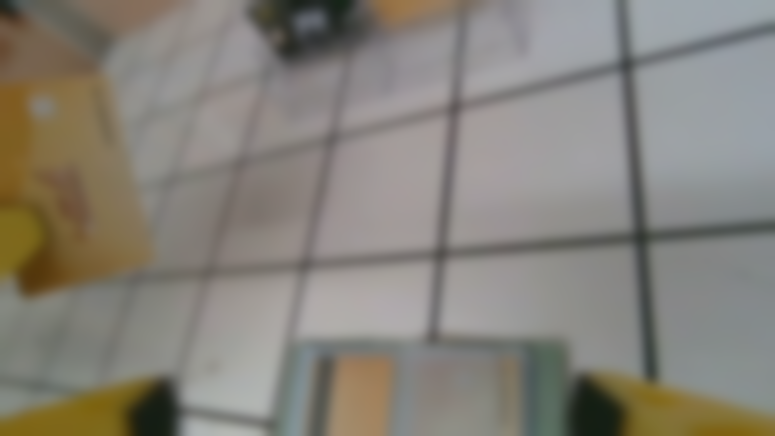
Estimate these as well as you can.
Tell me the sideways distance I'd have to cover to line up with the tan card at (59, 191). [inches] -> 5.0 left
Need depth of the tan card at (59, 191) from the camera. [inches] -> 8.2
